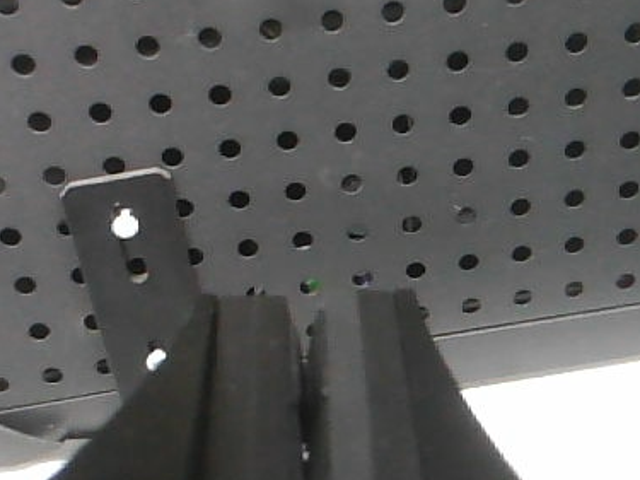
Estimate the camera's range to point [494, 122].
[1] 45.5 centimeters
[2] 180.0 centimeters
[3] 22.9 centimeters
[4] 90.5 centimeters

3

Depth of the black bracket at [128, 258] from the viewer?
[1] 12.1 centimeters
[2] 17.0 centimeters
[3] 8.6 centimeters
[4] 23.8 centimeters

4

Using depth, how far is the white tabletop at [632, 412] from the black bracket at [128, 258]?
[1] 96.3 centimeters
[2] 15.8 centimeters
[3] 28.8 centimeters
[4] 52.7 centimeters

2

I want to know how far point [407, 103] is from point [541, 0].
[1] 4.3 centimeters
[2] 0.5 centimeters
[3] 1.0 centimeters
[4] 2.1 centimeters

1

